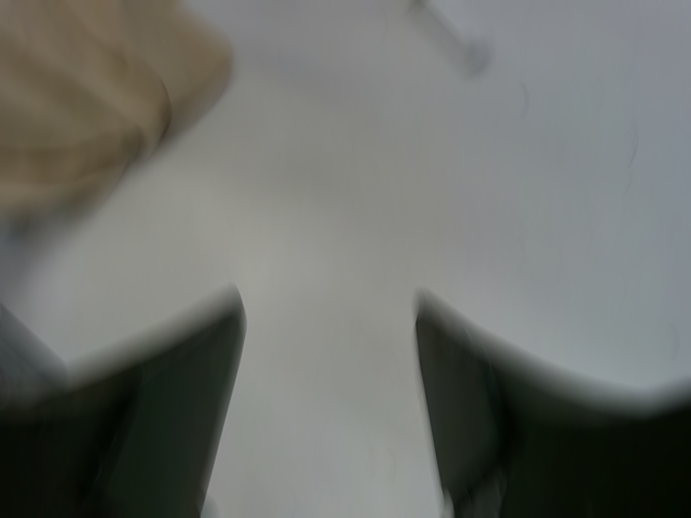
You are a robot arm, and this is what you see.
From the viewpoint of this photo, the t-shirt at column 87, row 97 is 45.2 centimeters away.
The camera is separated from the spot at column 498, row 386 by 7.9 centimeters.
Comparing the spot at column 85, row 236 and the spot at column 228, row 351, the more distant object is the spot at column 85, row 236.
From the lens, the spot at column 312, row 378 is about 35.8 centimeters away.
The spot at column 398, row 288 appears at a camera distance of 37.8 centimeters.
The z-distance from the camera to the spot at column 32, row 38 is 40.7 centimeters.
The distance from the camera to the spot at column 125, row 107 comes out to 47.2 centimeters.
